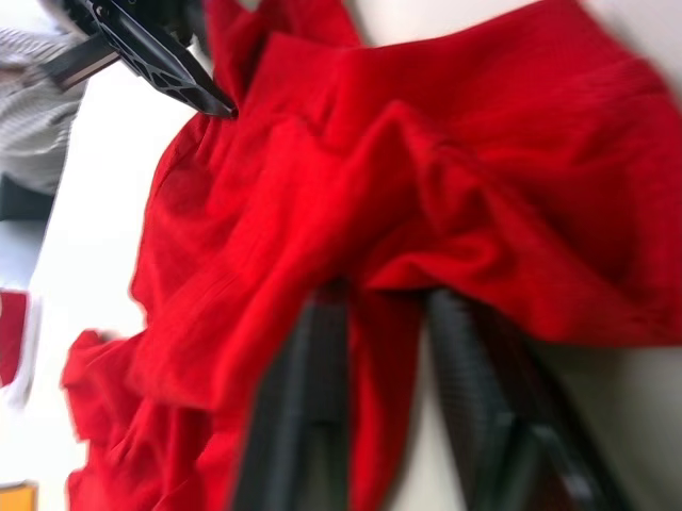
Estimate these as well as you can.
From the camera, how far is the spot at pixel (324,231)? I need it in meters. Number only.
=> 0.087
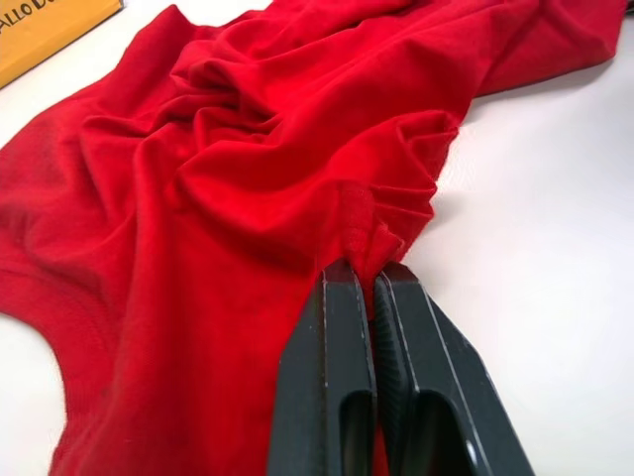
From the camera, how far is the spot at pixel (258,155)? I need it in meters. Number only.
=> 0.165
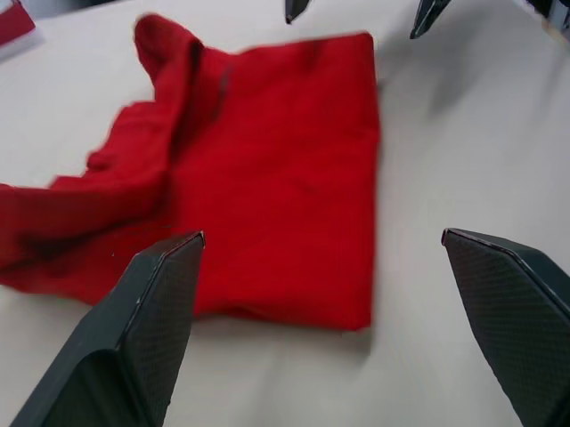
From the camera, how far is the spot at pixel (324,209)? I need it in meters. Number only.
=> 0.176
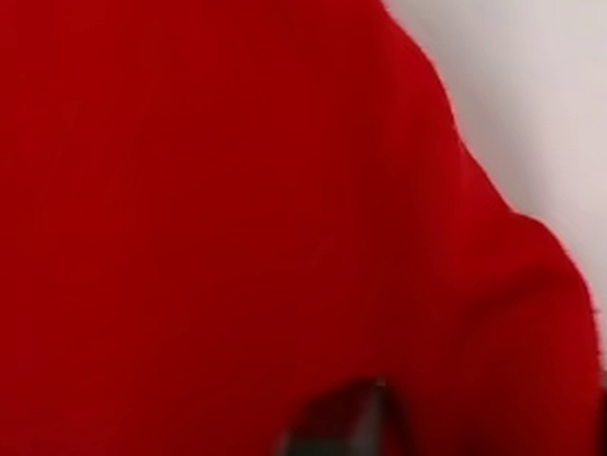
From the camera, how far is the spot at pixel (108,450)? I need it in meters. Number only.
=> 0.109
